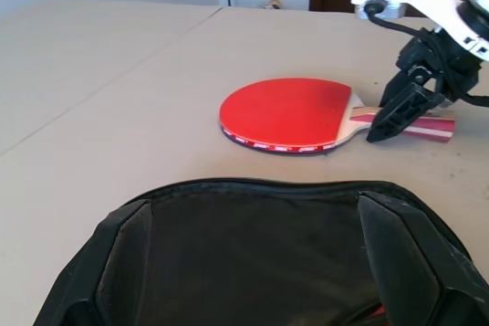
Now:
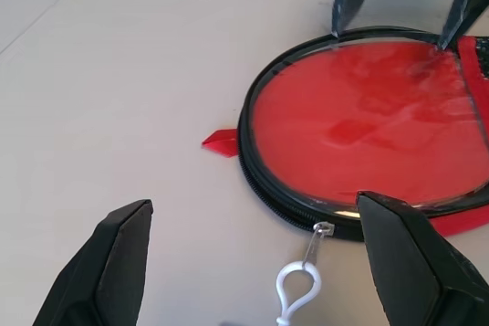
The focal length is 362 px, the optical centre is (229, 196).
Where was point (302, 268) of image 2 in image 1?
out of view
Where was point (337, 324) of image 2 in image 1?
out of view
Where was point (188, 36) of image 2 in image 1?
[187, 146]
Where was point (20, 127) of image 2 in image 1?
[19, 215]
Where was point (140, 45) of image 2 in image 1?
[143, 150]
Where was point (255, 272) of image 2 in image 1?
out of view
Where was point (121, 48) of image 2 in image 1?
[125, 151]
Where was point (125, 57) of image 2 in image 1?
[128, 159]
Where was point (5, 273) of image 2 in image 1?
out of view
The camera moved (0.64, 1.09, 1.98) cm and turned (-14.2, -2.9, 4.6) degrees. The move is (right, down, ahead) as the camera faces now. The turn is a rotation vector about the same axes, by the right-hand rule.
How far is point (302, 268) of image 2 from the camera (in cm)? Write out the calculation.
Match in image 1: out of view, so can't triangulate
Depth by eye ≈ 21.3 cm
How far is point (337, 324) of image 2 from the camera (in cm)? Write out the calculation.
Match in image 1: out of view, so can't triangulate
Depth by eye ≈ 19.3 cm
